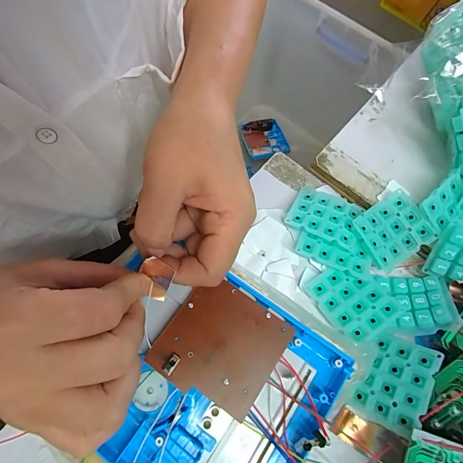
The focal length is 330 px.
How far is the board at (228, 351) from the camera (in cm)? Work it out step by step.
Opposite edges: (173, 315), (268, 379)
True size ≈ 7.6 cm
Size in pixels = sqrt((268 - 173)^2 + (379 - 315)^2) = 115 px
Distance from the camera = focal length * true size / size in pixels = 330 * 7.6 / 115 = 21.8 cm
